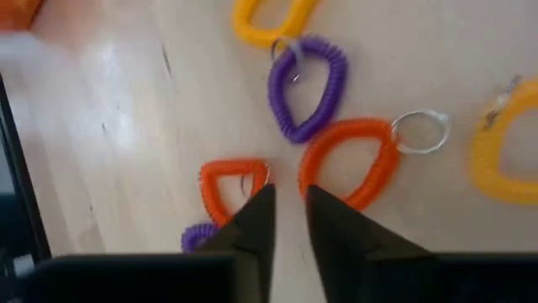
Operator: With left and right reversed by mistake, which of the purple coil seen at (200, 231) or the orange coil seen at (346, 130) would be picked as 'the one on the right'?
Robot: The purple coil
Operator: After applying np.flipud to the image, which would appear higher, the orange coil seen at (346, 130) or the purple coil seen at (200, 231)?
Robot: The purple coil
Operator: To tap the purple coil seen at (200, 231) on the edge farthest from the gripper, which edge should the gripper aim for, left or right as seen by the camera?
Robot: Left
